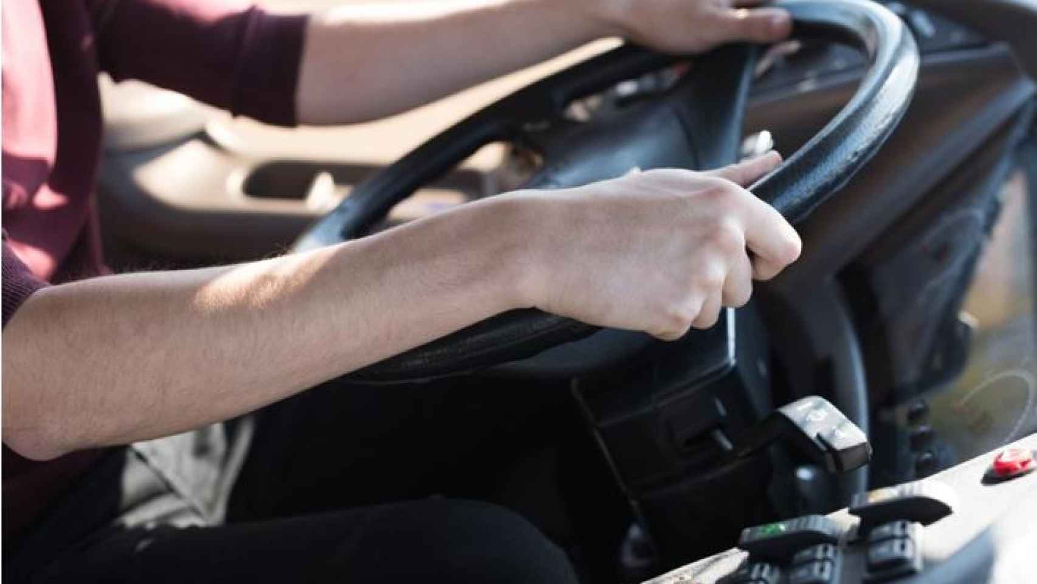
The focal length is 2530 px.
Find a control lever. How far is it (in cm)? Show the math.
Position in the image: (812, 435)
Opposite edges: (750, 429), (870, 444)
Apparent span = √((870 - 750)² + (444 - 429)²) = 121 px
Real span ≈ 9.0 cm
Distance from the camera = focal length × real span / apparent span = 2530 × 9.0 / 121 = 188.2 cm
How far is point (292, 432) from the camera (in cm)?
243.5
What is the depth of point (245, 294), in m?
1.858
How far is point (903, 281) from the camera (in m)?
2.269
